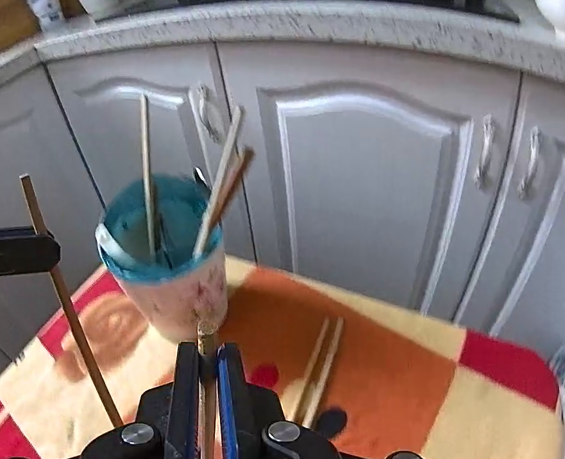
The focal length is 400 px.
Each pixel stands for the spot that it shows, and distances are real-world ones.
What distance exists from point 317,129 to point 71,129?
60.1 cm

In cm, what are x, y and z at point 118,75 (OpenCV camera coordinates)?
(-29.4, -29.7, 65.9)

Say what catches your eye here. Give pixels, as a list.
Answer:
- paler chopstick (206,416)

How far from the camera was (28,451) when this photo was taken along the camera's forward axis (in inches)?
11.55

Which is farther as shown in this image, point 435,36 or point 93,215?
point 93,215

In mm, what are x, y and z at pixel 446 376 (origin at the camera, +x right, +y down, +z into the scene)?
(168, 139, 349)

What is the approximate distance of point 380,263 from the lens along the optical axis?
2.366ft

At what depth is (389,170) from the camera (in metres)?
0.589

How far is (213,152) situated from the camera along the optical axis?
70.6 centimetres

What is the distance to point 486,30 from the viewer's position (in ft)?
1.228

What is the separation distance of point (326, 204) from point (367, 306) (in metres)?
0.290

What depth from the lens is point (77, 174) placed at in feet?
2.873

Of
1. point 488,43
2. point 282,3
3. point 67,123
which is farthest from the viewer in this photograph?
point 67,123

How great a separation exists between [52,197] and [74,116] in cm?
20.2

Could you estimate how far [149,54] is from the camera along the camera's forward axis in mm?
604

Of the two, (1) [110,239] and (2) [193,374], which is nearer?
(2) [193,374]

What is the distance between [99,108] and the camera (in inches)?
29.13

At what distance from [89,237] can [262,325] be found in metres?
0.741
